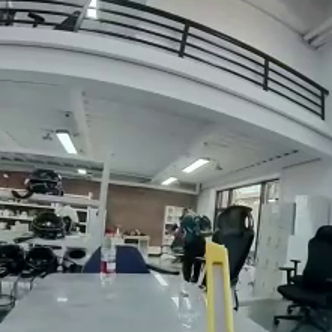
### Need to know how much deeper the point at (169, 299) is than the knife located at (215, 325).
0.63 meters

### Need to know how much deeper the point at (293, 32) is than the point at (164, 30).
0.65 meters

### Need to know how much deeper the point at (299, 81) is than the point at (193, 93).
0.71 meters

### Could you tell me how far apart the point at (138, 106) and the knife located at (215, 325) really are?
3.51 meters

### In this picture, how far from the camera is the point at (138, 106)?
3.44 meters

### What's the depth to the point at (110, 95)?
2.79 meters

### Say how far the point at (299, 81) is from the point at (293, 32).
1.11 meters

